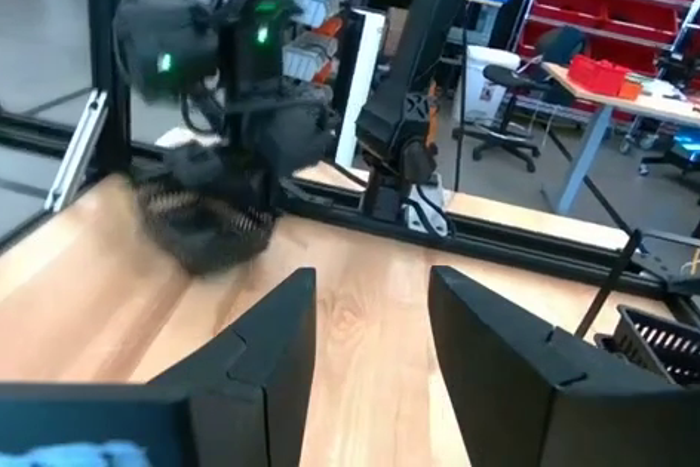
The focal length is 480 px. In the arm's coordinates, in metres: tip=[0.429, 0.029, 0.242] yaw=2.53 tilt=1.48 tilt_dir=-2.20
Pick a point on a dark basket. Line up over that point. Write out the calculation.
Dark basket: at (205, 230)
Where the gripper would land: below the picture
Gap right in the picture ≈ -0.104 m
Gap up in the picture ≈ 0.330 m
Picture right, in the arm's axes = (cos(yaw), sin(yaw)) = (cos(2.53), sin(2.53)) = (-0.819, 0.574)
Picture up, in the arm's axes = (-sin(yaw), cos(yaw)) = (-0.574, -0.819)
Move = gap right · picture right + gap up · picture up = -0.104 · (-0.819, 0.574) + 0.330 · (-0.574, -0.819) = (-0.104, -0.330) m
New position = tip + move = (0.429, 0.029) + (-0.104, -0.330) = (0.325, -0.301) m
Length of the move = √((-0.104)² + (-0.330)²) = 0.346 m
Lined up to begin with (within 0.02 m)? 0.346 ≥ 0.02, so no
